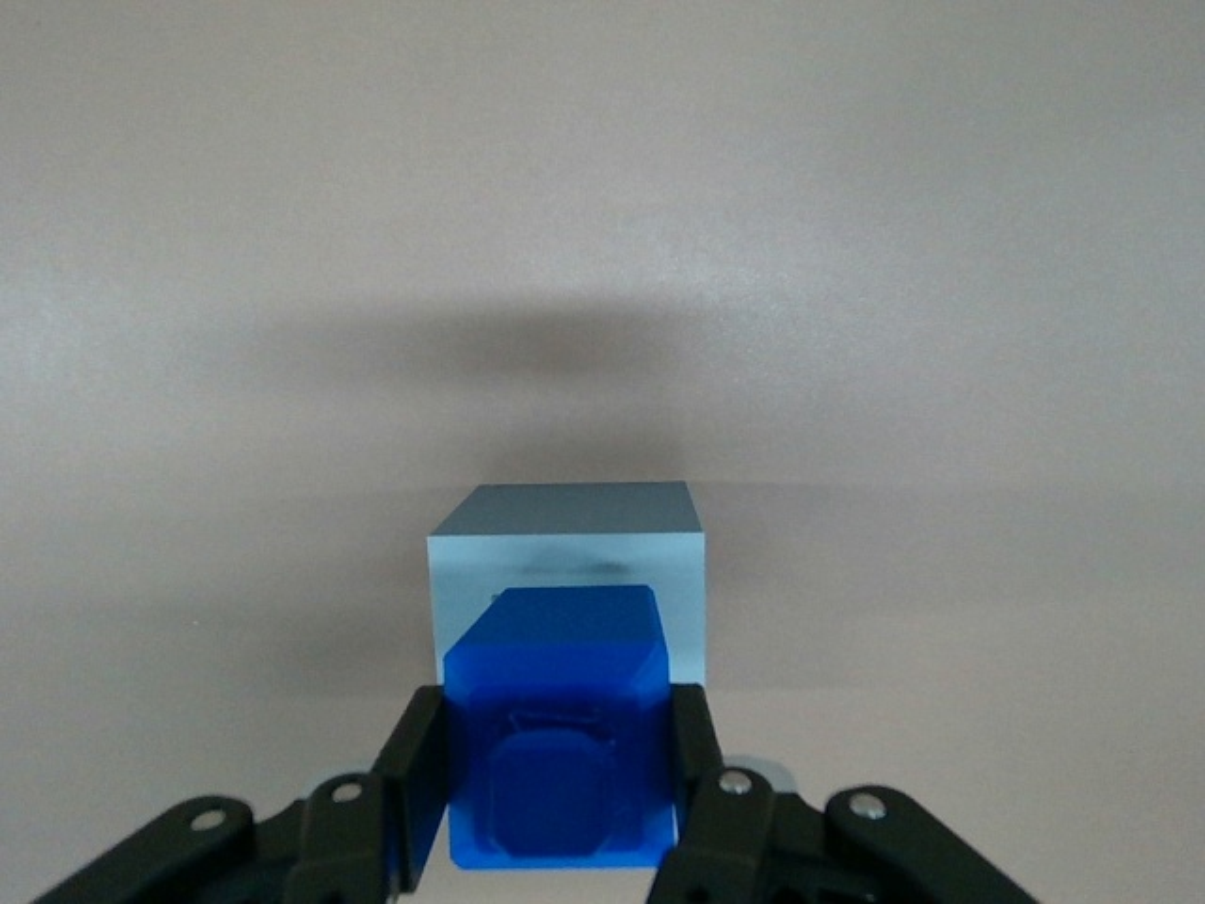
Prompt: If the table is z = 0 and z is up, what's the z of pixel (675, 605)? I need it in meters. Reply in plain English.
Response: It's 0.081 metres up.

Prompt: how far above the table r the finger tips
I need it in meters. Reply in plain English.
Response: The tips are 0.166 metres up.

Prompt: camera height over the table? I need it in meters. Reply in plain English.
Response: It's 0.310 metres up.

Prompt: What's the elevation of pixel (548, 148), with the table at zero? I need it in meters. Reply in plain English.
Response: Its height is 0.000 metres.

